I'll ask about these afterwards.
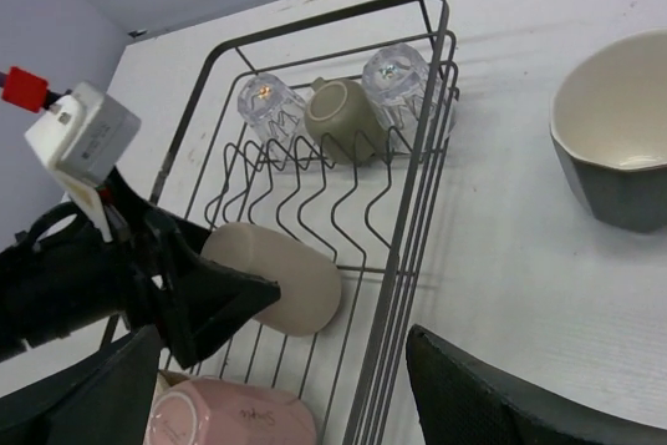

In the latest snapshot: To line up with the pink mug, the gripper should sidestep left.
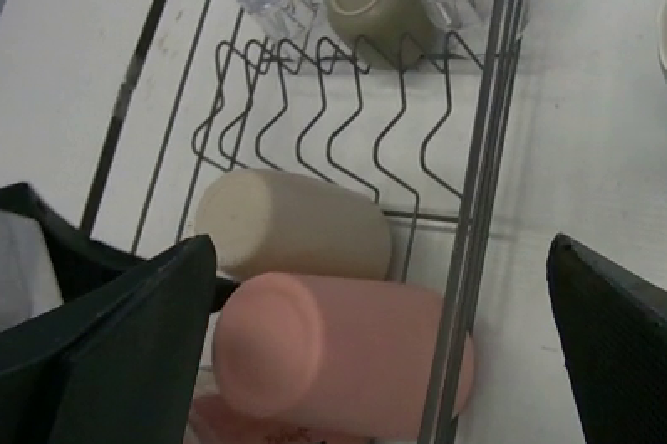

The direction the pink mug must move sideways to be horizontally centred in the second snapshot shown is right.
